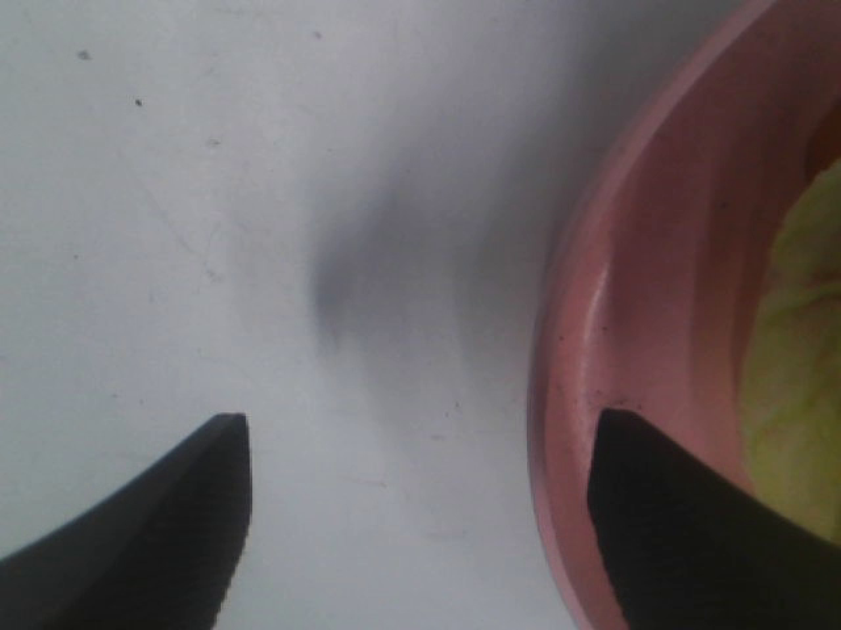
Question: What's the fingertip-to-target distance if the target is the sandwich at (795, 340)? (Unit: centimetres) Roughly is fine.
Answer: 8 centimetres

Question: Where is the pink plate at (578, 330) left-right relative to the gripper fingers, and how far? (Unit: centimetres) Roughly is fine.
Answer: Right 4 centimetres

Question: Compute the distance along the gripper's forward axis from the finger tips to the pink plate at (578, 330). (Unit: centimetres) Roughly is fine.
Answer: 4 centimetres

